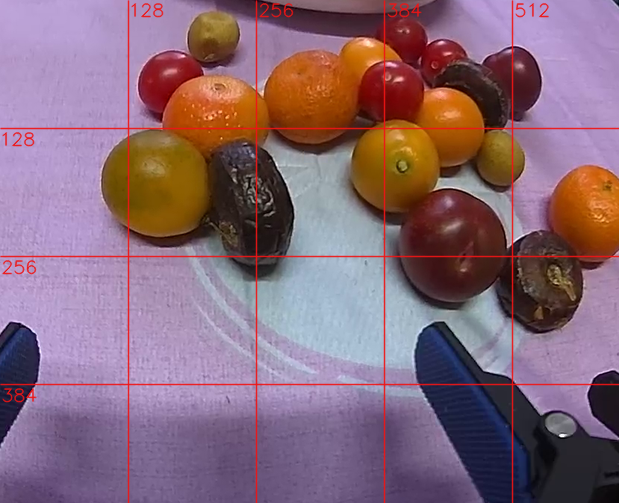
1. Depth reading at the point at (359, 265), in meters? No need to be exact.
Around 0.18 m
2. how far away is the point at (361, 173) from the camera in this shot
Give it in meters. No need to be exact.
Around 0.18 m
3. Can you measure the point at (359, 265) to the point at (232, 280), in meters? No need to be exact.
Around 0.05 m
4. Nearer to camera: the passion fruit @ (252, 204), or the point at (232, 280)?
The passion fruit @ (252, 204)
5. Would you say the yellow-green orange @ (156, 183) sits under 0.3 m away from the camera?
Yes
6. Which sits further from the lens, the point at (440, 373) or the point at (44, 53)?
The point at (44, 53)
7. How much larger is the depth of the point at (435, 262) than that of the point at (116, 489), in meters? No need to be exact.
Around 0.04 m
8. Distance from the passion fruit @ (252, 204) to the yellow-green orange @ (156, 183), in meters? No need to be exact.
Around 0.03 m
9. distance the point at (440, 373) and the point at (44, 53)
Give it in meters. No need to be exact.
Around 0.25 m
